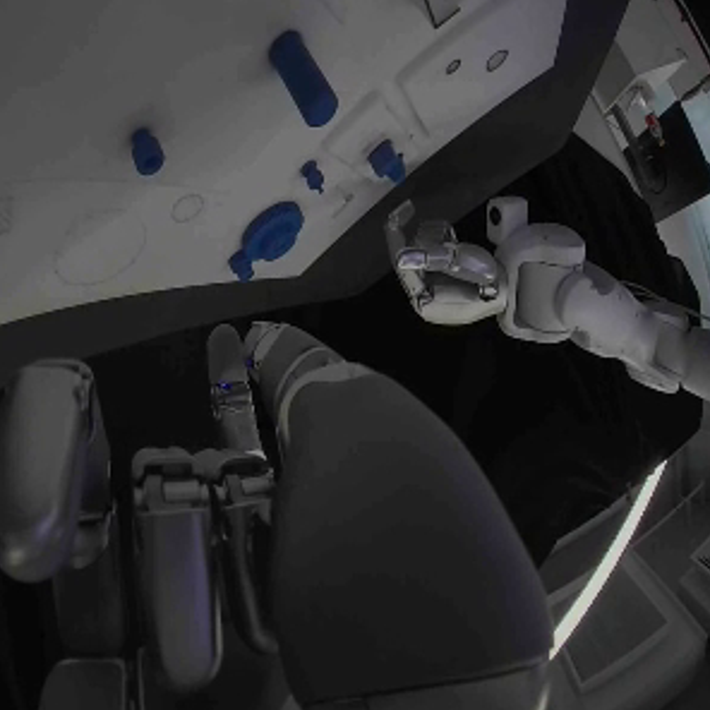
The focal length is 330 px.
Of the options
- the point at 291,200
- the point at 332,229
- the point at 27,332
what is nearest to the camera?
the point at 27,332

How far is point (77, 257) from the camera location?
149mm

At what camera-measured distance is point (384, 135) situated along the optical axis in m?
0.257

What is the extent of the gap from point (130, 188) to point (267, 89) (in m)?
0.085

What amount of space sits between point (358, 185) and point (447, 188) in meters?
0.242

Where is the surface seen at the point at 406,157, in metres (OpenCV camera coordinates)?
(0.057, -0.165, 0.320)

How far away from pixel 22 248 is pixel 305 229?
26.6cm

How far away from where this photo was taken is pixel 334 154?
0.793 feet

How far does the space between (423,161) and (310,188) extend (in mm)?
176

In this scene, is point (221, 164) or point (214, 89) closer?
point (214, 89)

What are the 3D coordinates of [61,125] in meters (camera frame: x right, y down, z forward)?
(-0.105, -0.076, 0.079)

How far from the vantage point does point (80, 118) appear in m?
0.084

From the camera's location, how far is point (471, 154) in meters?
0.423

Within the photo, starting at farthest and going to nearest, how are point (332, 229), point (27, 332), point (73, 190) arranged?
point (332, 229) → point (27, 332) → point (73, 190)

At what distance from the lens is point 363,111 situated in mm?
214

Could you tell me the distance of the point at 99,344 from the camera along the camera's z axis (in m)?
0.249

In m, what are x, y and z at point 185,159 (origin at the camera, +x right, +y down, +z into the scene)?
(-0.083, -0.085, 0.144)

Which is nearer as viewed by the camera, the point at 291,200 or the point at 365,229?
the point at 291,200

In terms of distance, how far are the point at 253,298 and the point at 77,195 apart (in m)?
0.311

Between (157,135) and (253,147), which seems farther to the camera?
(253,147)

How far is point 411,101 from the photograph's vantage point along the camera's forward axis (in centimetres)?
23.2

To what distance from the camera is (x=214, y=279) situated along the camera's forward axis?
0.997 feet

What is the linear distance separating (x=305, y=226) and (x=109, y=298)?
0.202m
